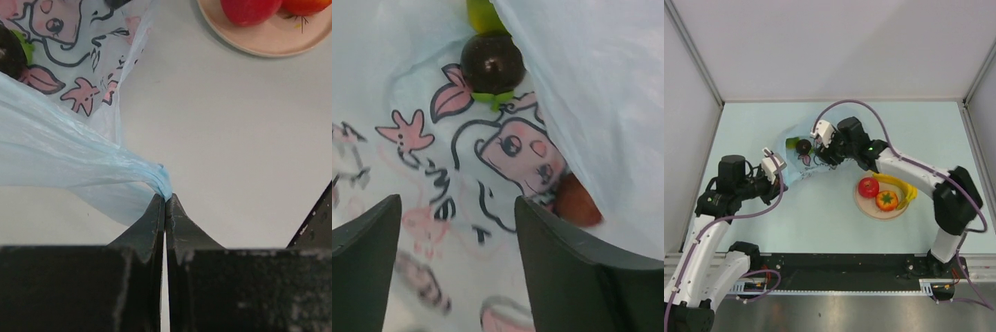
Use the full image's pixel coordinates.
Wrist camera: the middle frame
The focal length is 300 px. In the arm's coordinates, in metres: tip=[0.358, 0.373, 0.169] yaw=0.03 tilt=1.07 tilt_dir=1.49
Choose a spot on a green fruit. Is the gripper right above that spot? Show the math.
Green fruit: pixel (481, 8)
Spot straight below the gripper: (425, 209)
Offset right in the picture ≈ 0.052 m
Offset up in the picture ≈ 0.211 m
Picture right, in the arm's axes = (cos(yaw), sin(yaw)) = (cos(0.03), sin(0.03)) = (1.000, 0.030)
Picture up, in the arm's axes = (-sin(yaw), cos(yaw)) = (-0.030, 1.000)
Move = offset right × picture right + offset up × picture up = 0.052 × (1.000, 0.030) + 0.211 × (-0.030, 1.000) = (0.046, 0.213) m
Target = tip + move = (0.358, 0.373) + (0.046, 0.213) = (0.404, 0.586) m
Length of the move = √(0.046² + 0.213²) = 0.218 m
Lined up (within 0.02 m)? 0.218 ≥ 0.02, so no
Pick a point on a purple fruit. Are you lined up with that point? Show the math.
Purple fruit: pixel (492, 63)
Spot straight below the gripper: (425, 209)
Offset right in the picture ≈ 0.062 m
Offset up in the picture ≈ 0.147 m
Picture right, in the arm's axes = (cos(yaw), sin(yaw)) = (cos(0.03), sin(0.03)) = (1.000, 0.030)
Picture up, in the arm's axes = (-sin(yaw), cos(yaw)) = (-0.030, 1.000)
Move = offset right × picture right + offset up × picture up = 0.062 × (1.000, 0.030) + 0.147 × (-0.030, 1.000) = (0.058, 0.149) m
Target = tip + move = (0.358, 0.373) + (0.058, 0.149) = (0.416, 0.522) m
Length of the move = √(0.058² + 0.149²) = 0.160 m
Lined up (within 0.02 m)? 0.160 ≥ 0.02, so no
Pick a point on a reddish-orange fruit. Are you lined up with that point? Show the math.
Reddish-orange fruit: pixel (578, 201)
Spot straight below the gripper: (425, 209)
Offset right in the picture ≈ 0.158 m
Offset up in the picture ≈ 0.007 m
Picture right, in the arm's axes = (cos(yaw), sin(yaw)) = (cos(0.03), sin(0.03)) = (1.000, 0.030)
Picture up, in the arm's axes = (-sin(yaw), cos(yaw)) = (-0.030, 1.000)
Move = offset right × picture right + offset up × picture up = 0.158 × (1.000, 0.030) + 0.007 × (-0.030, 1.000) = (0.158, 0.012) m
Target = tip + move = (0.358, 0.373) + (0.158, 0.012) = (0.516, 0.385) m
Length of the move = √(0.158² + 0.012²) = 0.158 m
Lined up (within 0.02 m)? 0.158 ≥ 0.02, so no
